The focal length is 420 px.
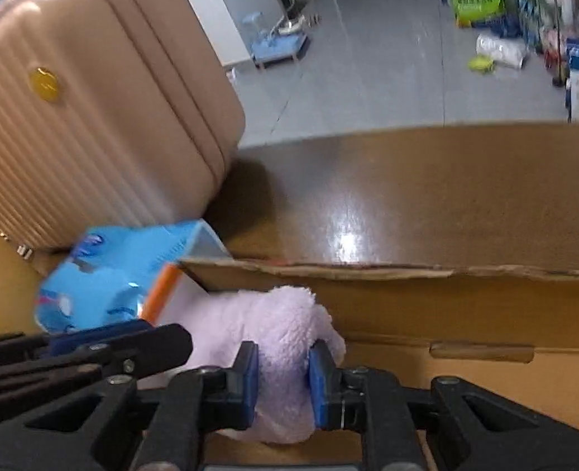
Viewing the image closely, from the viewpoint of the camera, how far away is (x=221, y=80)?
1.121 ft

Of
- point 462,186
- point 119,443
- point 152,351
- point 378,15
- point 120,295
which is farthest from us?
point 378,15

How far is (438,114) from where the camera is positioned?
5.323 feet

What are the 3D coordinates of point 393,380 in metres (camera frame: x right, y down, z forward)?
(0.025, 0.034, 0.091)

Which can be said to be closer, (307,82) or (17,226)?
(17,226)

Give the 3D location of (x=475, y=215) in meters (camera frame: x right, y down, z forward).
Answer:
(0.125, -0.014, 0.261)

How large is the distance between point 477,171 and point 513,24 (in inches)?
85.12

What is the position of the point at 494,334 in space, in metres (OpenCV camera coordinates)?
(0.101, 0.048, 0.183)

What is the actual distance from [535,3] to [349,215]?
1963 millimetres

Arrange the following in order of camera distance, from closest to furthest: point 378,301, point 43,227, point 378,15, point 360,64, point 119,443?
1. point 119,443
2. point 378,301
3. point 43,227
4. point 360,64
5. point 378,15

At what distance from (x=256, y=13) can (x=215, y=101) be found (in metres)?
2.67

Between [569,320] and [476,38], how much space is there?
229.3cm

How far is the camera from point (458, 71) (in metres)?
1.79

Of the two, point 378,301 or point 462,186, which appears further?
point 462,186

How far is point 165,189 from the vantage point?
28.8cm

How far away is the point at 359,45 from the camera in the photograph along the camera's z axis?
7.673 ft

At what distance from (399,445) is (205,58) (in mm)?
327

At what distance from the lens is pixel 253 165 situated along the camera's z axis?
15.34 inches

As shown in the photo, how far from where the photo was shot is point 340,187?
1.068 feet

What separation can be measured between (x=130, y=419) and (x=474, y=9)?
2544mm

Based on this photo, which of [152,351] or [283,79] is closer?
[152,351]

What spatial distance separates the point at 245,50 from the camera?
2475 mm

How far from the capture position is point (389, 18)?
2.51 meters
